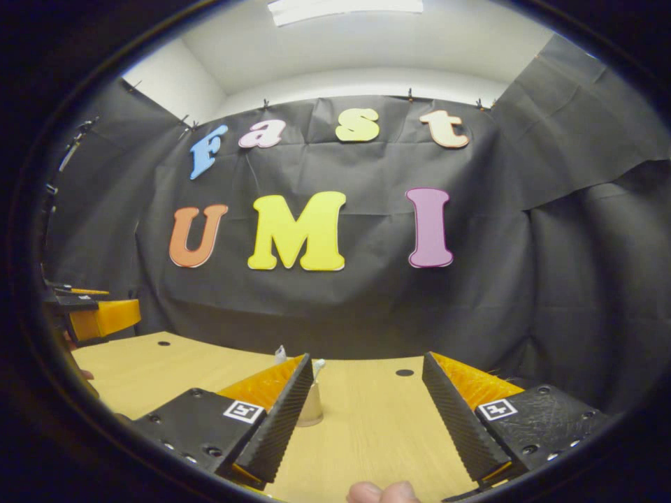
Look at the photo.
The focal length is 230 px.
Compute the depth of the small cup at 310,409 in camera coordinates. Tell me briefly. That's 32.3 cm.
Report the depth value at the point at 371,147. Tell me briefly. Approximately 84.4 cm.
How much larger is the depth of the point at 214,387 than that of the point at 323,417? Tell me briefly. 7.7 cm more distance.
